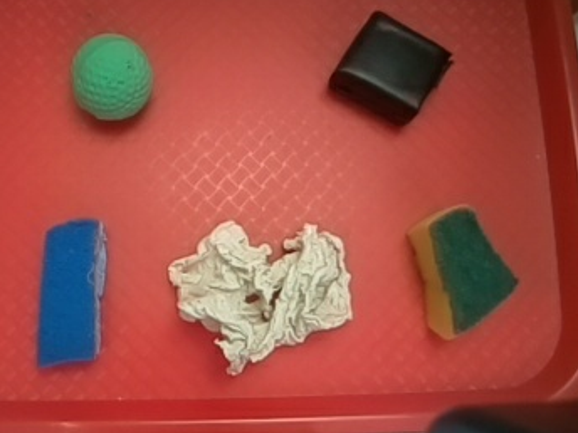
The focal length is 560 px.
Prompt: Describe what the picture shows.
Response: A red tray seen from above holds a textured green ball, a black wallet-like item, a blue sponge, a crumpled whitish wad and a yellow sponge with a dark green side.

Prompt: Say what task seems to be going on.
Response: Small objects seem to be laid out on a tray, perhaps for a robot to pick up or sort.

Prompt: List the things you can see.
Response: green ball, black wallet-like item, blue sponge, crumpled paper, yellow and green sponge, red tray

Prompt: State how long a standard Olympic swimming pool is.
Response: A standard Olympic swimming pool is 50 metres long.

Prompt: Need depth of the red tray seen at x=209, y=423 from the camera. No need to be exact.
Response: 0.26 metres

